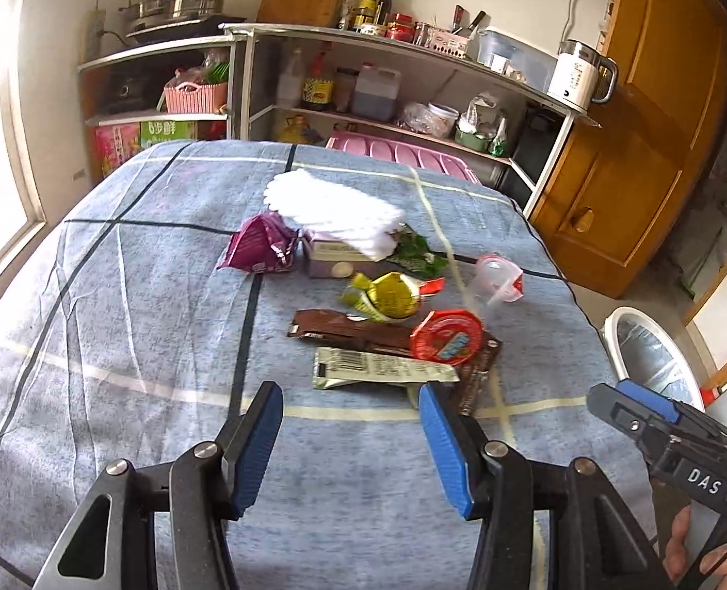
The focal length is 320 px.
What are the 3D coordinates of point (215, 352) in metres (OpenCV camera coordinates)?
(-0.090, 0.035, 0.176)

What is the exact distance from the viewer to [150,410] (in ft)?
0.459

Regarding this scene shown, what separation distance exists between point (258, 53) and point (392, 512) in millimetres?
1100

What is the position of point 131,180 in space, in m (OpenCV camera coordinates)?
(-0.282, -0.144, 0.295)

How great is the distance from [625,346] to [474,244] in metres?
0.310

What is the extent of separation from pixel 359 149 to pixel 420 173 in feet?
2.151

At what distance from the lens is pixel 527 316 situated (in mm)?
257

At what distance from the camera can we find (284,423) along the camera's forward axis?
158mm

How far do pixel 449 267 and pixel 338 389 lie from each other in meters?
0.161

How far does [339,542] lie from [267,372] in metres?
0.104

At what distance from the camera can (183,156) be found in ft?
1.144

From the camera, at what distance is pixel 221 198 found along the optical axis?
293 millimetres

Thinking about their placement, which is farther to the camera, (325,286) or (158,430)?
(325,286)

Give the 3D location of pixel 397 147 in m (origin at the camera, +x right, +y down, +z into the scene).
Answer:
(0.128, -0.553, 1.093)

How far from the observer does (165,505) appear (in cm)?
5.7

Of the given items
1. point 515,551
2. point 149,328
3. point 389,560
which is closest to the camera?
point 515,551

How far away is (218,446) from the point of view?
2.86 inches

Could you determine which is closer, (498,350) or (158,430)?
(158,430)

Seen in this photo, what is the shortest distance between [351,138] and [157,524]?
1.179 m

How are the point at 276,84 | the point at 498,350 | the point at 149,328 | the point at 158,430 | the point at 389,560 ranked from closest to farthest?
1. the point at 389,560
2. the point at 158,430
3. the point at 149,328
4. the point at 498,350
5. the point at 276,84

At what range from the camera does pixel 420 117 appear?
41.27 inches

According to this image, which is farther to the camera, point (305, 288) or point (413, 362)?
point (305, 288)

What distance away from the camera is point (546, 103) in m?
0.741
